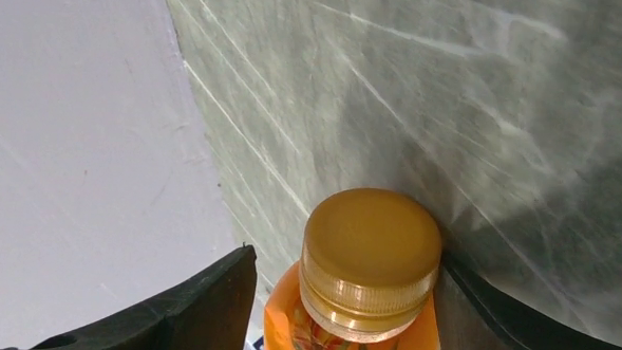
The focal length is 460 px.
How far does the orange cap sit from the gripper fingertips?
2.3 cm
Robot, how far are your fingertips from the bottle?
2.8 cm
